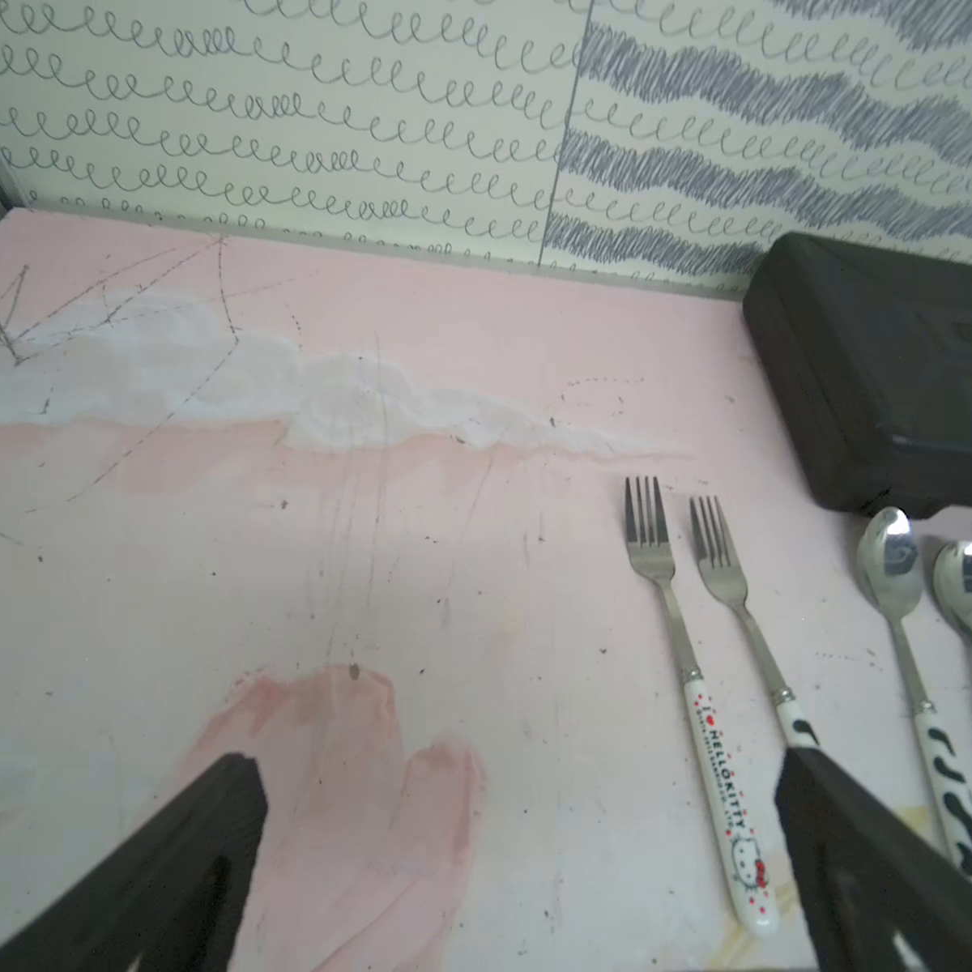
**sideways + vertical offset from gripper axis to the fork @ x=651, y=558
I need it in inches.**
Shift 2.7 inches right and 3.1 inches down.

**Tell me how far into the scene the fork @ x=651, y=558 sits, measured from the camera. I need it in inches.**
About 11.3 inches from the camera.

